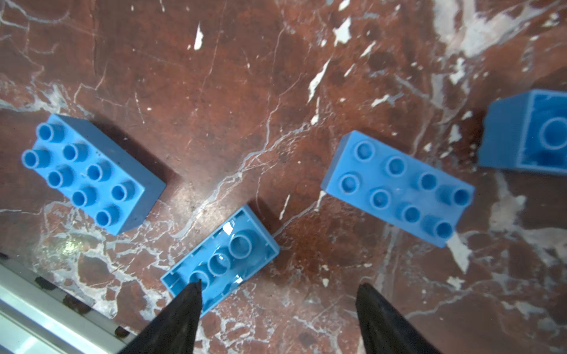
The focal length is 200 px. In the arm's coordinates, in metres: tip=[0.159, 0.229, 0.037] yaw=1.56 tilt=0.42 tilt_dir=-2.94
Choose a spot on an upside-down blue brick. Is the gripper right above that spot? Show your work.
Upside-down blue brick: pixel (226, 257)
Going straight down, the gripper lands at: (278, 262)
Error right in the picture ≈ -0.028 m
Error up in the picture ≈ 0.008 m
Picture right, in the arm's axes = (cos(yaw), sin(yaw)) = (cos(1.56), sin(1.56)) = (0.011, 1.000)
Picture up, in the arm's axes = (-sin(yaw), cos(yaw)) = (-1.000, 0.011)
Move = error right × picture right + error up × picture up = -0.028 × (0.011, 1.000) + 0.008 × (-1.000, 0.011) = (-0.008, -0.028) m
Goal = tip + move = (0.159, 0.229) + (-0.008, -0.028) = (0.151, 0.201) m
Distance to move = √((-0.008)² + (-0.028)²) = 0.029 m
Lined up (within 0.02 m)? 0.029 ≥ 0.02, so no
